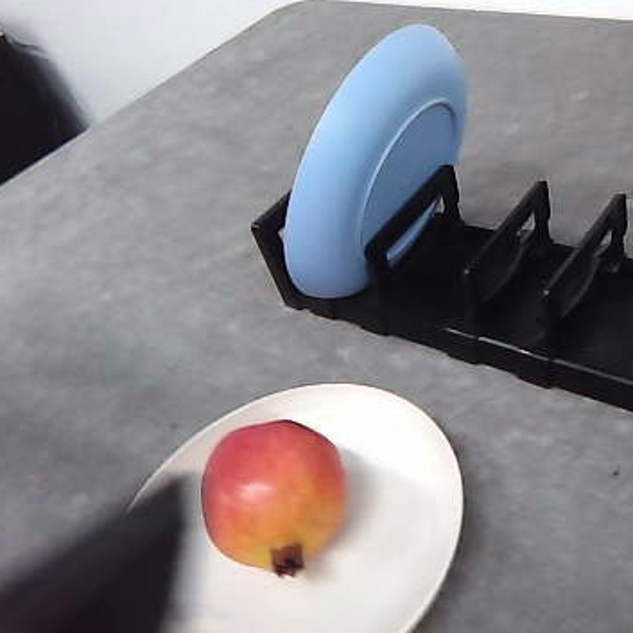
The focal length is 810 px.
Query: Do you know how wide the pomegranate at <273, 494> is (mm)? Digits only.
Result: 75
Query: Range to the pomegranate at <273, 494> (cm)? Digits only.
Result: 41.1
